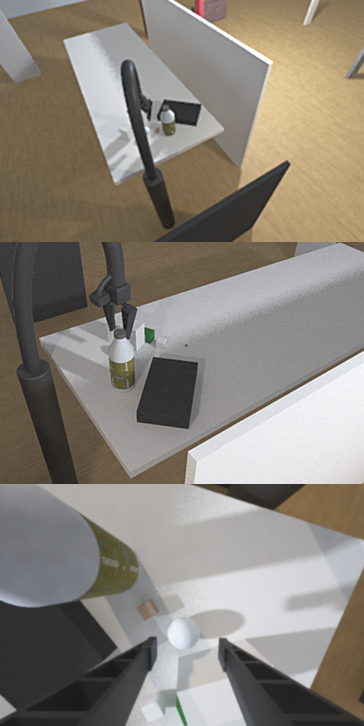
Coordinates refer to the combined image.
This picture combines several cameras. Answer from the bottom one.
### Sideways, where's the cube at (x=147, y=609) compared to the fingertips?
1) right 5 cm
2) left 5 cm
2

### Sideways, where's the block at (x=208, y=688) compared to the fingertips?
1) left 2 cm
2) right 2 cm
2

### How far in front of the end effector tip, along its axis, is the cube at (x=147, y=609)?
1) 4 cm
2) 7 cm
2

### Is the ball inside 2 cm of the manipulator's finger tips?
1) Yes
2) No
2

